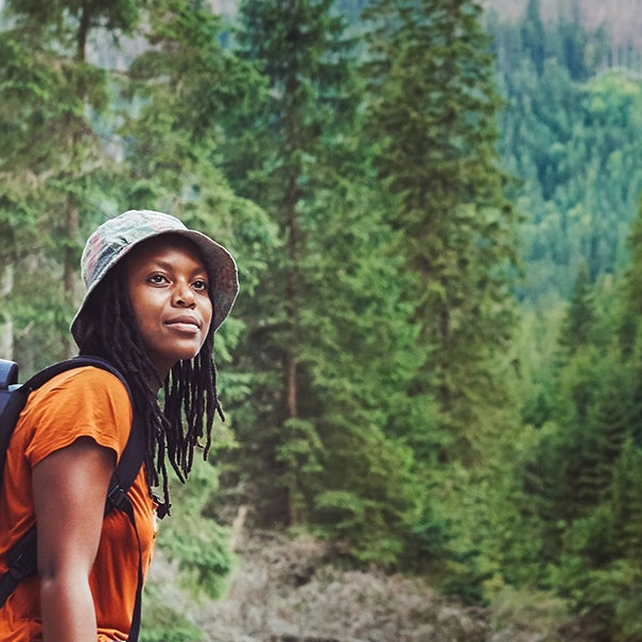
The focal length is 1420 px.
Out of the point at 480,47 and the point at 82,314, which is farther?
the point at 480,47

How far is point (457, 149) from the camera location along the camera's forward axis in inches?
1414

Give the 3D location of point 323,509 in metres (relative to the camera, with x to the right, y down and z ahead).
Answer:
(0.04, 3.44, 25.67)

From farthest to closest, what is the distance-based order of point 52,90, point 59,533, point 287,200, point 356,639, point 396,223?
point 396,223
point 287,200
point 356,639
point 52,90
point 59,533

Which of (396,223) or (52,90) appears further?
(396,223)

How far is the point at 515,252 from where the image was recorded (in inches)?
1406

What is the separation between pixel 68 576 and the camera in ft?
10.2

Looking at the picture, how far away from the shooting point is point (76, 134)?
15.5m

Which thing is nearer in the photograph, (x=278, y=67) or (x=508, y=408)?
(x=278, y=67)

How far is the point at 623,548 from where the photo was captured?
127ft

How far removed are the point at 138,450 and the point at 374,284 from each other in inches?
951

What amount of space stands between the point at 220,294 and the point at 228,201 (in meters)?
12.8

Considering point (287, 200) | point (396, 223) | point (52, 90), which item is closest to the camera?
point (52, 90)

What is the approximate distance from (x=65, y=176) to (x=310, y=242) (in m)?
12.3

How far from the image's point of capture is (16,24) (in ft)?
54.2

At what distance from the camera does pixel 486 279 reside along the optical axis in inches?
1375

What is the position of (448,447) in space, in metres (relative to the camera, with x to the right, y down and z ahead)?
(2.95, 2.96, 33.20)

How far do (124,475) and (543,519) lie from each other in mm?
42807

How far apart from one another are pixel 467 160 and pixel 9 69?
2131 centimetres

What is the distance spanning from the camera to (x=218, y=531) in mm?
15806

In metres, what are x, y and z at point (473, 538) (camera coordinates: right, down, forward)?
(3.43, 4.91, 31.93)

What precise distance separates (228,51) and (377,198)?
5.79 m

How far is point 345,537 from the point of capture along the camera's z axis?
2564cm
